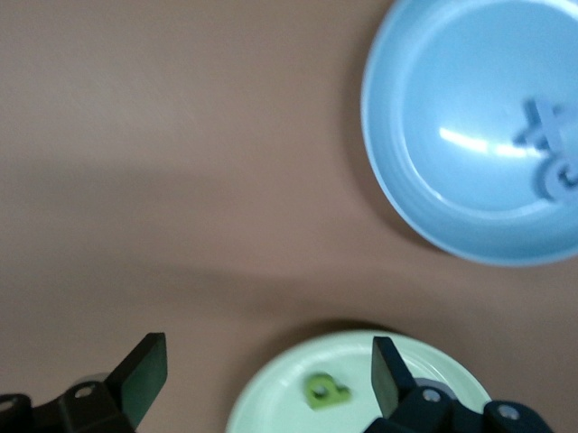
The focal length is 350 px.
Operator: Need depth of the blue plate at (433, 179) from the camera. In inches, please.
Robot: ~9.3 in
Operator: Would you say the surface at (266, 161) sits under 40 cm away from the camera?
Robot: Yes
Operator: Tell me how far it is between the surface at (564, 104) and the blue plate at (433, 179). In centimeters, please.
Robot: ~9.5 cm
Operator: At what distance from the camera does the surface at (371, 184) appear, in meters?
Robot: ~0.246 m
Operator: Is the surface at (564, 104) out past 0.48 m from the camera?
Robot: No
